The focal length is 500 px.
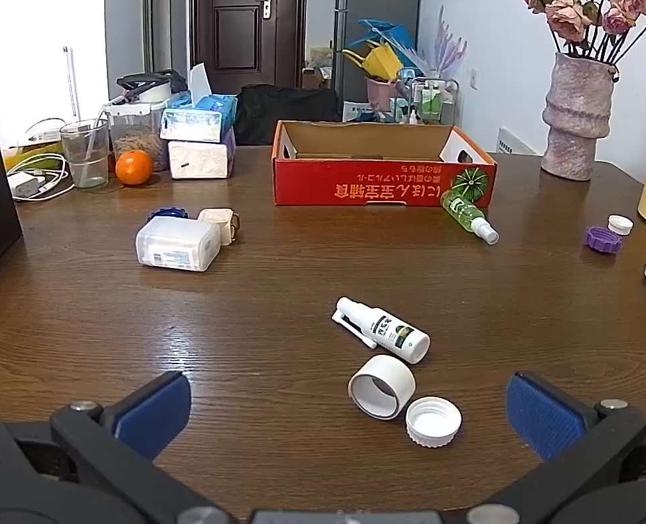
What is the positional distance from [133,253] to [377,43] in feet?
8.736

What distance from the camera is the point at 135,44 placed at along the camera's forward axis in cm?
317.6

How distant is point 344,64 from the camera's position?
3.172 m

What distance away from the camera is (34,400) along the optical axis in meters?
0.362

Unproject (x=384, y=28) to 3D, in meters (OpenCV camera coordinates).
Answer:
(0.356, -1.414, 2.758)

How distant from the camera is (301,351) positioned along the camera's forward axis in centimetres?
43.9

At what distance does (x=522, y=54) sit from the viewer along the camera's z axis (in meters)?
1.582

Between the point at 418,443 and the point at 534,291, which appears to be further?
the point at 534,291

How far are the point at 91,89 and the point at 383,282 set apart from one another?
2.833 meters

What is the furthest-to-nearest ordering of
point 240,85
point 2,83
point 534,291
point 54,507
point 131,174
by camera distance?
point 240,85, point 2,83, point 131,174, point 534,291, point 54,507

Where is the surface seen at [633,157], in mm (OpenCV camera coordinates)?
(734, -248, 999)

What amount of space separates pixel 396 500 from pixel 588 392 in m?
0.208

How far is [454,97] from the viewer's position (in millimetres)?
2315

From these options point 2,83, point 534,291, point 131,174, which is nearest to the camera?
point 534,291

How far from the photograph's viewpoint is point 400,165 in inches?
26.80

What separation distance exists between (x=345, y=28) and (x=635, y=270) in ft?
9.720

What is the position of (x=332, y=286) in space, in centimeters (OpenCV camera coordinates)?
(1.0, 2.6, 53.1)

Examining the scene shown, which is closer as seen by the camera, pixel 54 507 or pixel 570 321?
pixel 54 507

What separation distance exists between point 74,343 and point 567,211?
0.718 m

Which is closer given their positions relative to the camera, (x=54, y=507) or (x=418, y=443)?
(x=54, y=507)

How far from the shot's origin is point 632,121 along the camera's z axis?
98.8 centimetres

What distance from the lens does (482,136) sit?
202.5cm

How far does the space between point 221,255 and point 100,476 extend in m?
0.523
